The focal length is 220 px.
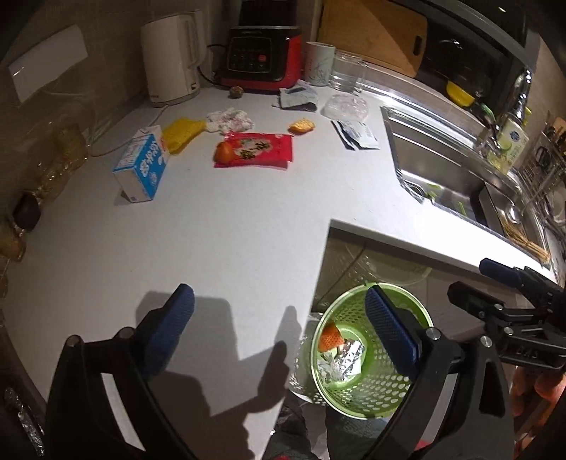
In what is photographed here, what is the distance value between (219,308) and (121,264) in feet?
0.456

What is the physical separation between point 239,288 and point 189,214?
4.63 inches

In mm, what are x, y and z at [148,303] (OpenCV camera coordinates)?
(-139, 79, 194)

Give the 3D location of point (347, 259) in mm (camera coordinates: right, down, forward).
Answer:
(117, 49, 358)

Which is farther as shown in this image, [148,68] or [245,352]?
[148,68]

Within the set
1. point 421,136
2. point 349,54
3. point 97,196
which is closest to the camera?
point 97,196

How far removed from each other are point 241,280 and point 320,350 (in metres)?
0.461

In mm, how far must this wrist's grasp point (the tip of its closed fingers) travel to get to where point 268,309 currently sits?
85

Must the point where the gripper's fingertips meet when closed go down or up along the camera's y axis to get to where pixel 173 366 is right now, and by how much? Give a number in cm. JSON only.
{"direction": "down", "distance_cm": 9.6}

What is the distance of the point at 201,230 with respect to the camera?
249 millimetres

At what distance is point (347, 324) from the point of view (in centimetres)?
57.3

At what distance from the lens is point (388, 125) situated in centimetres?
45.0

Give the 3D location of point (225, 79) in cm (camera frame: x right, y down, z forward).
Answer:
(-14.6, -40.8, 47.5)

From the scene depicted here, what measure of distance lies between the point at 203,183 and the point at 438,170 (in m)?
0.751

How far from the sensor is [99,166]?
1.030ft

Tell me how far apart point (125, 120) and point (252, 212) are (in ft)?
1.588

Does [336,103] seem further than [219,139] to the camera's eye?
Yes

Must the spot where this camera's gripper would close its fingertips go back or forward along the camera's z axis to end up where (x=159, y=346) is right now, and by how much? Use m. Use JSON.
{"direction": "back", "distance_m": 0.060}

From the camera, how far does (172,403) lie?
0.458 feet

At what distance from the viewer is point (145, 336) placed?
0.067 metres

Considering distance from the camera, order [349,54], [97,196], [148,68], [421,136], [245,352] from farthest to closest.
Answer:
[421,136], [349,54], [148,68], [97,196], [245,352]

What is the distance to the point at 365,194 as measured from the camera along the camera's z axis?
0.299 meters

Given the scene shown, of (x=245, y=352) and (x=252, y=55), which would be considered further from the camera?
(x=252, y=55)

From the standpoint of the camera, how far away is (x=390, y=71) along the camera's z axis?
21.87 inches

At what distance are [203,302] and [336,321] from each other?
0.479 meters

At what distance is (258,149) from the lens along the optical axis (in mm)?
322

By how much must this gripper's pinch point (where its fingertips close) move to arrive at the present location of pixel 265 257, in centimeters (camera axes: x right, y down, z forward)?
(-1.4, -0.6, 10.5)
